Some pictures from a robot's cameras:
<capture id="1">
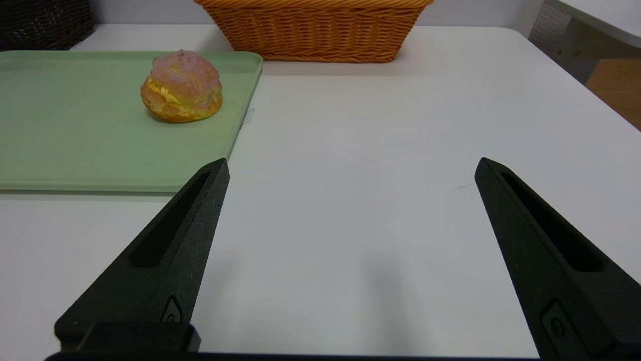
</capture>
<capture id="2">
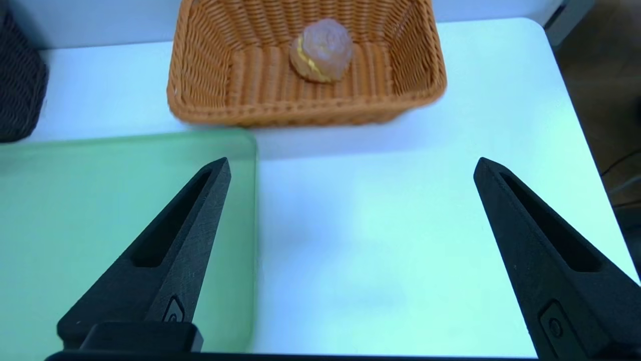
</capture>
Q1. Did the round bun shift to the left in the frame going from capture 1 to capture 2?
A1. No

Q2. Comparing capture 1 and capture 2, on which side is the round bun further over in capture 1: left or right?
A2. Left

